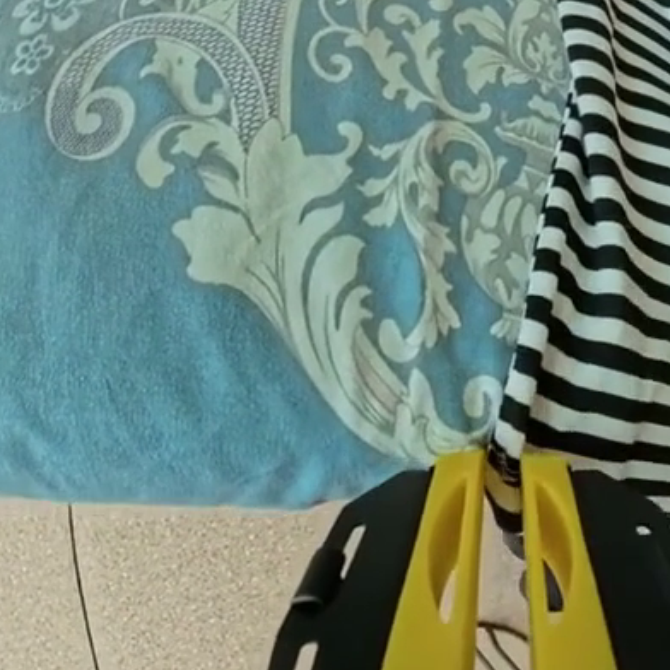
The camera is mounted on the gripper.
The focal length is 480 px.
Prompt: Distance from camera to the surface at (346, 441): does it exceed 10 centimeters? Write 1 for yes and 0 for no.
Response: 1

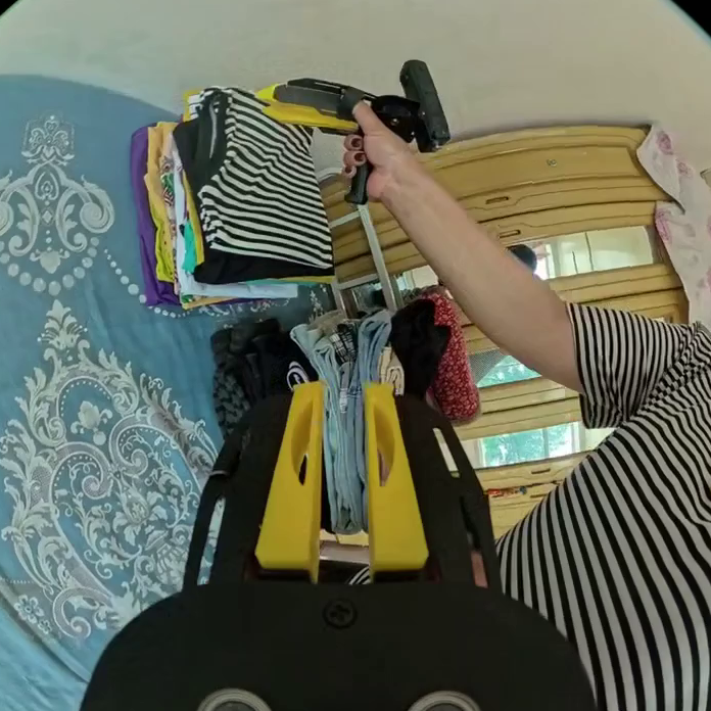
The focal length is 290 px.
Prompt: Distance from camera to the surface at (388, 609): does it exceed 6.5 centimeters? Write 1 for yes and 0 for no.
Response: 0

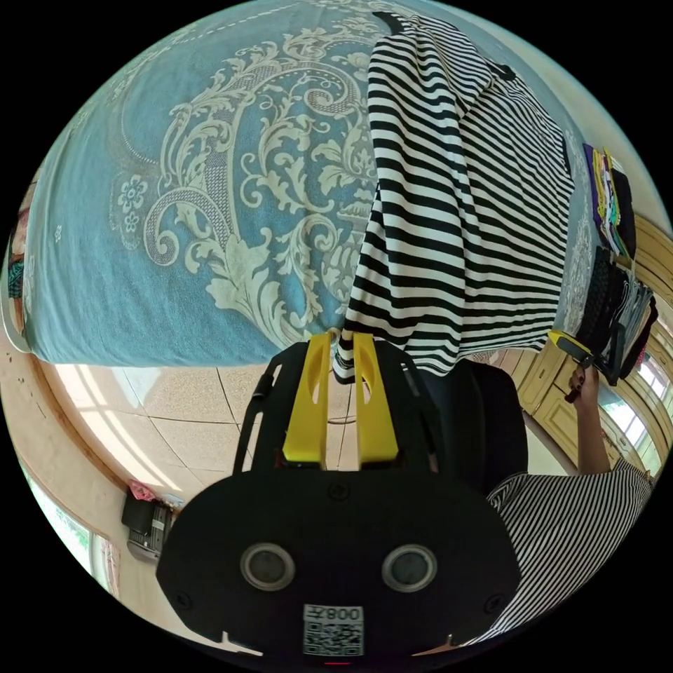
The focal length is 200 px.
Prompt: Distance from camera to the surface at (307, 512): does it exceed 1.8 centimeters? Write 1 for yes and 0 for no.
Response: 1

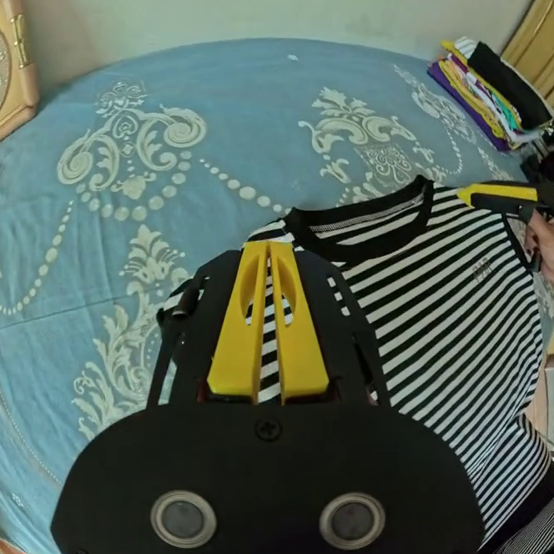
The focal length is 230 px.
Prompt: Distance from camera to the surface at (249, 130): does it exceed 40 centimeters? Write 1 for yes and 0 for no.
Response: 0

